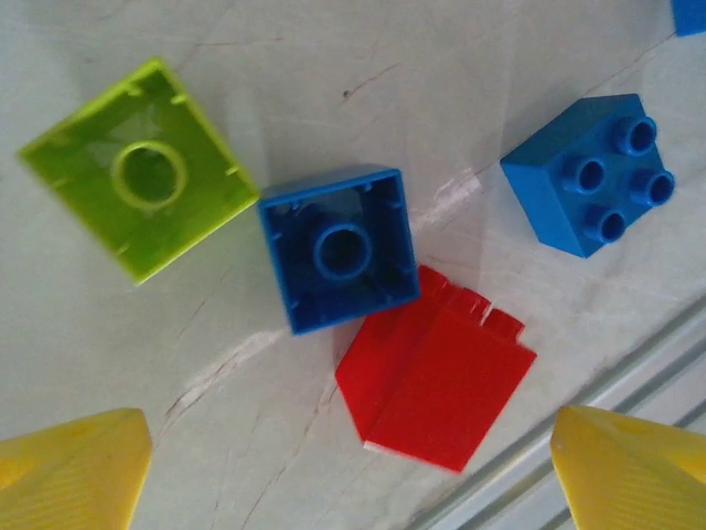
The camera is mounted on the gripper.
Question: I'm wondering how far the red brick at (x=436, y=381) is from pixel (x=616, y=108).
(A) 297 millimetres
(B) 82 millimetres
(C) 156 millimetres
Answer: B

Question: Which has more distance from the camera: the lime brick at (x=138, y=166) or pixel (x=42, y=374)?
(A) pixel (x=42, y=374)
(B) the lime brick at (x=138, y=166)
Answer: A

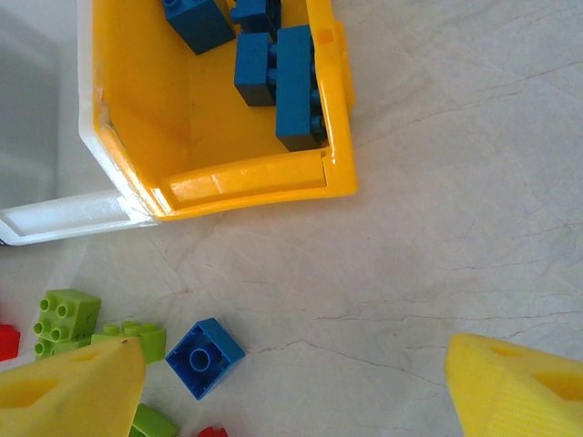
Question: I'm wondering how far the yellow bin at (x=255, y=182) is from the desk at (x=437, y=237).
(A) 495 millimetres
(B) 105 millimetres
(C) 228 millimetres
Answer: B

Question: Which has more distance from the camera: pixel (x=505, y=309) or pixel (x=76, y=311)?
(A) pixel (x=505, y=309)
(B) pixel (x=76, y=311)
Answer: B

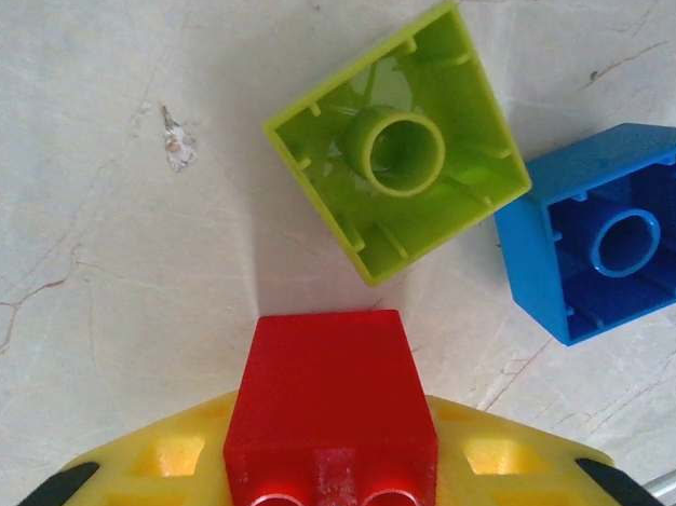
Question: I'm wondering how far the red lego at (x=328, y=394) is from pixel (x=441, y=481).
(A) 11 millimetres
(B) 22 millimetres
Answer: B

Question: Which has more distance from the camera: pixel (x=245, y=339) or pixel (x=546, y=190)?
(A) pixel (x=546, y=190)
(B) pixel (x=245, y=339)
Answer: B

